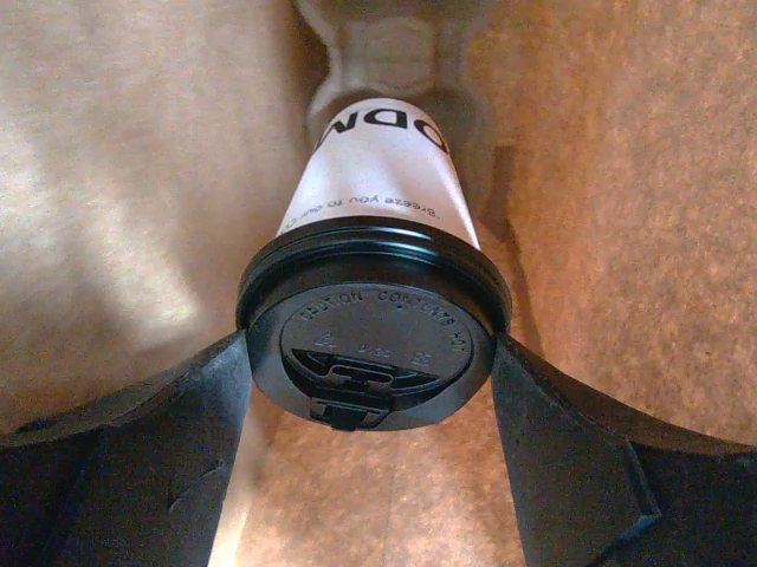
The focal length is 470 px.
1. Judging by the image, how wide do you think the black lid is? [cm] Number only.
8.1
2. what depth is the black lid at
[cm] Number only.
12.7
